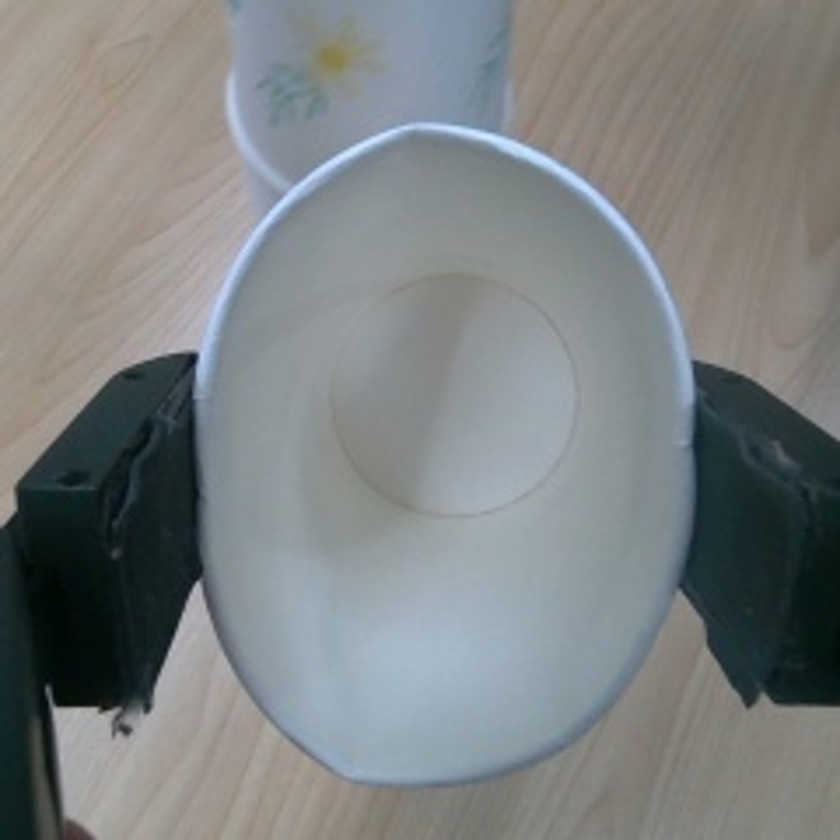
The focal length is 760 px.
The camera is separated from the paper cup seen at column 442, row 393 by 0.116 metres.
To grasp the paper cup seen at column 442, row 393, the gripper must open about 0.061 metres.
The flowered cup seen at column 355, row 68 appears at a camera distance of 0.146 metres.
